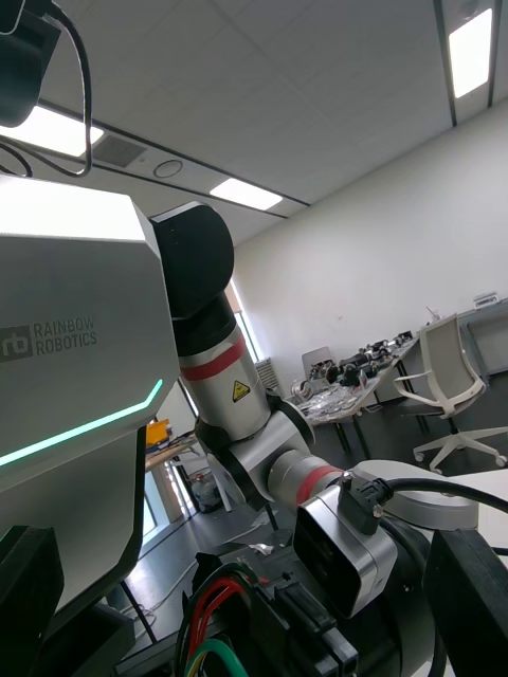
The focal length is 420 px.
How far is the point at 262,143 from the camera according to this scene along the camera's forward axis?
12.294 ft

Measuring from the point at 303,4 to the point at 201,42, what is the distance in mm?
628

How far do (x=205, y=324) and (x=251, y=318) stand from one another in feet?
19.36

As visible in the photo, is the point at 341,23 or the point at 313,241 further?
the point at 313,241

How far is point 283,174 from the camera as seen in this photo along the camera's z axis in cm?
445.8

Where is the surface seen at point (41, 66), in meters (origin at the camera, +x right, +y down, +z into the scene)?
(-0.126, -0.167, 0.251)

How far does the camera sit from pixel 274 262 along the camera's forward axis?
19.655 ft

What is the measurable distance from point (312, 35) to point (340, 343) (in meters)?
3.62

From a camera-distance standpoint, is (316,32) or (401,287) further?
(401,287)

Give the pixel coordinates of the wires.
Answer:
(198, 615)

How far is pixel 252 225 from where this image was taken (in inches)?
225.75

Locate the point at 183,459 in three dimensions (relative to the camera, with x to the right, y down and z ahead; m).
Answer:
(-0.646, 1.204, 4.166)

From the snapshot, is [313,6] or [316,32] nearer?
[313,6]

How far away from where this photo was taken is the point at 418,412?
9.706 ft

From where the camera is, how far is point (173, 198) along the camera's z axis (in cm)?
423.4

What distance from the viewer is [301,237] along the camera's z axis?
5.72 meters

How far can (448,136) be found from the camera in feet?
15.19

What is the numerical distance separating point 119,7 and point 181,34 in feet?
1.27
